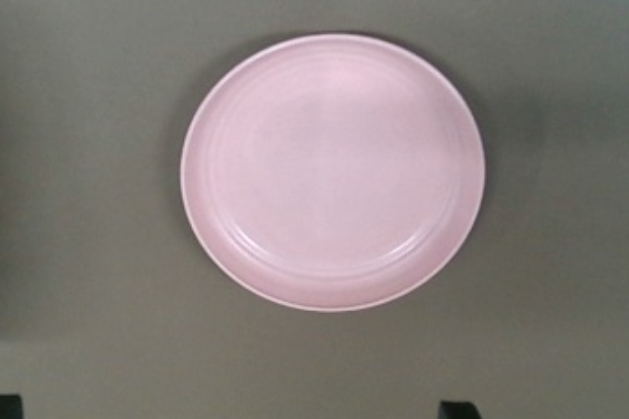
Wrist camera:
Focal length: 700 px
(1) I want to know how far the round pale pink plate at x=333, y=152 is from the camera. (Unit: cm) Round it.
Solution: 47
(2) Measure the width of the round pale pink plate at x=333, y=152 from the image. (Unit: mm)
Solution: 200
